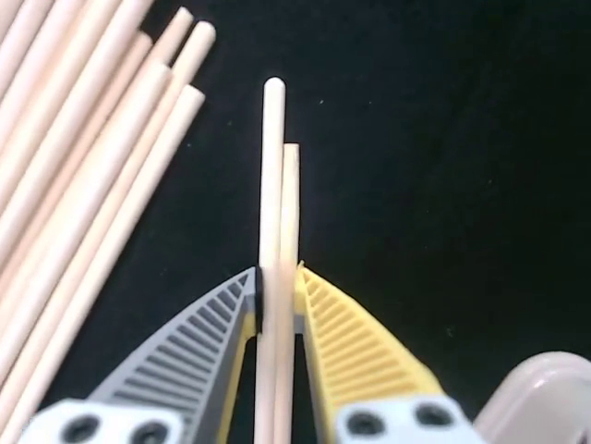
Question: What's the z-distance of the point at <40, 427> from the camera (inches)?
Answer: Roughly 2.8 in.

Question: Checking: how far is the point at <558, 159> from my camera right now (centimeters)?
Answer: I'd estimate 14.2 cm.

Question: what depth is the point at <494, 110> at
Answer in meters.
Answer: 0.140 m, roughly.

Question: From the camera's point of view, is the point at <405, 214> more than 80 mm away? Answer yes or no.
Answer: Yes

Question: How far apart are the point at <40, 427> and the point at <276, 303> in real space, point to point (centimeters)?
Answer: Estimated: 7.7 cm.

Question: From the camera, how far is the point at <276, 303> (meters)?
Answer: 0.136 m from the camera.

